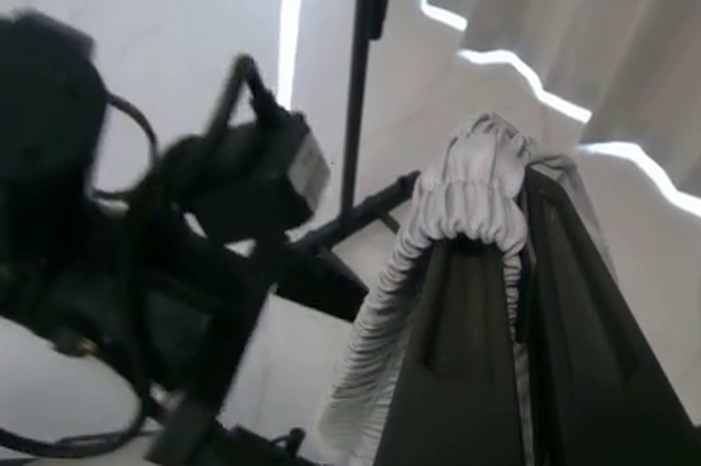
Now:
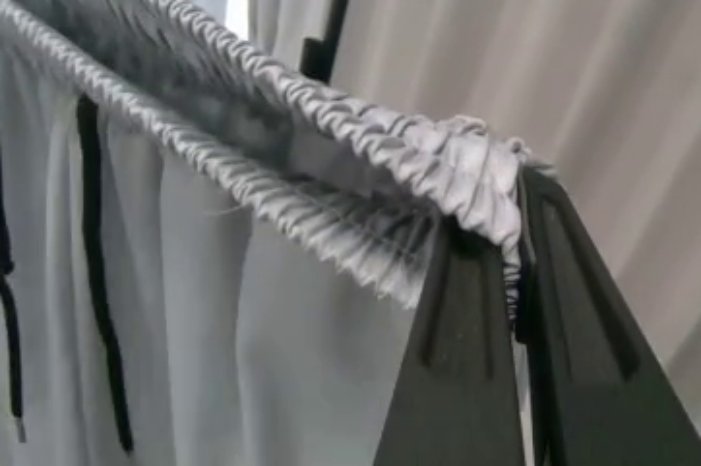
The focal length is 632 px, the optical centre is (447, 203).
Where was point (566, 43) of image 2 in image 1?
out of view
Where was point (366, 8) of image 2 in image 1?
out of view
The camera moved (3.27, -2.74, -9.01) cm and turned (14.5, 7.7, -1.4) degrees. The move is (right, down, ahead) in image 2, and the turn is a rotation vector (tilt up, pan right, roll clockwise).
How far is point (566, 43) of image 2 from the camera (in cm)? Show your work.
In image 1: out of view, so can't triangulate
Depth ≈ 138.7 cm
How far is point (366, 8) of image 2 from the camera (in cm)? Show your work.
In image 1: out of view, so can't triangulate
Depth ≈ 170.0 cm
